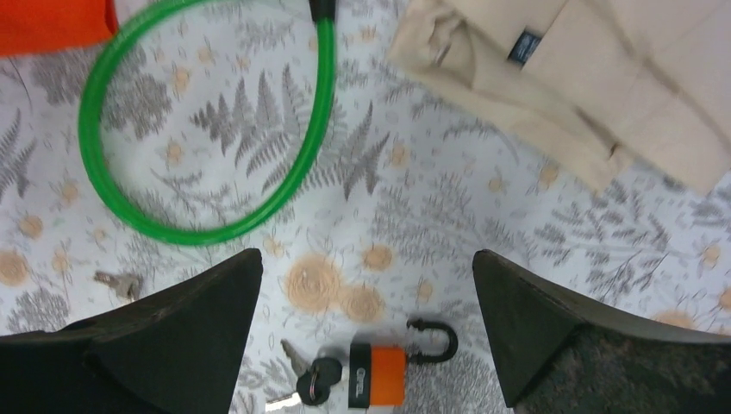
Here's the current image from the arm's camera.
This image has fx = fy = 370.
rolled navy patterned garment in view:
No
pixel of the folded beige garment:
(x=603, y=78)
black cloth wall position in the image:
Not in frame
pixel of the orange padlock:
(x=377, y=373)
